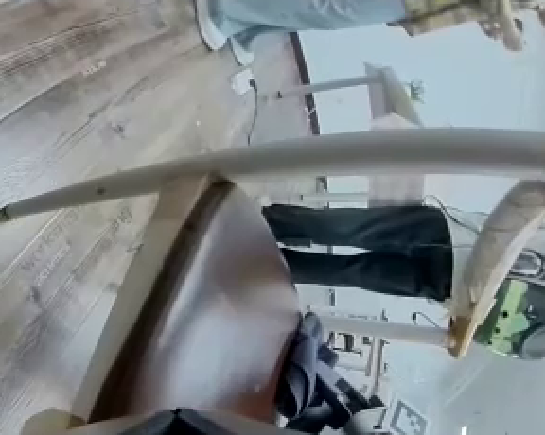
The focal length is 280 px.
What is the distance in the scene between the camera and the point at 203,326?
161mm

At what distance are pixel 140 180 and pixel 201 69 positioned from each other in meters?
0.924

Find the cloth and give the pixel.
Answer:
[305, 381]

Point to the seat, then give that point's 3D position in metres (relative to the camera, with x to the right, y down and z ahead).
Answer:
(224, 311), at (-0.031, 0.063, 0.187)

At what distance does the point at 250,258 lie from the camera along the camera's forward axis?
235mm

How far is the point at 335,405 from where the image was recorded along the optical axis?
1.069 ft

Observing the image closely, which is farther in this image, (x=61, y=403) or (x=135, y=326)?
(x=61, y=403)

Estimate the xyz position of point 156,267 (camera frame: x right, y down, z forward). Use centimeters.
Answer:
(-6.6, 2.8, 15.3)

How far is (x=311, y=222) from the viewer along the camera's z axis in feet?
3.982

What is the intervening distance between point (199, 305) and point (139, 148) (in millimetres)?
621

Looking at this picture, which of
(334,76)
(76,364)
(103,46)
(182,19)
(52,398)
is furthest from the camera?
(334,76)

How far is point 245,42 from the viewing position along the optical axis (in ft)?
4.103

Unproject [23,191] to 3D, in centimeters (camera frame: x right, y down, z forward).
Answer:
(-40.5, -6.5, 36.7)

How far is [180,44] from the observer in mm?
876

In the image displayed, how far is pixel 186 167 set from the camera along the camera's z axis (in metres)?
0.215

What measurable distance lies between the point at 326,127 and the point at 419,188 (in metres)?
2.024

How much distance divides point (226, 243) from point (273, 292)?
4.52 inches

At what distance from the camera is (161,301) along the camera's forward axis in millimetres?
137

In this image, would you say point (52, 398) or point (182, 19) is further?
point (182, 19)
